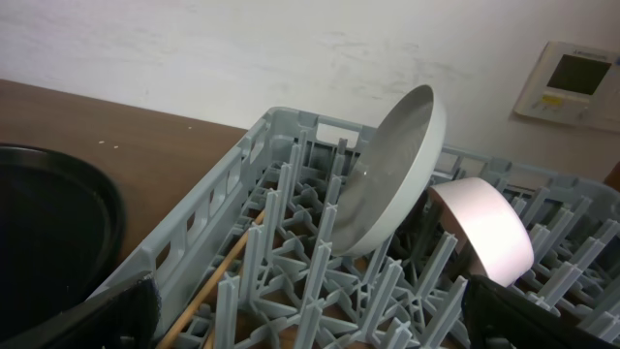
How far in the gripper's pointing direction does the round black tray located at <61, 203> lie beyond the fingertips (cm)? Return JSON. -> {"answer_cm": 23.2}
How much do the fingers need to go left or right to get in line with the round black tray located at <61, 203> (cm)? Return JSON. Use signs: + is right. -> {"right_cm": -27.8}
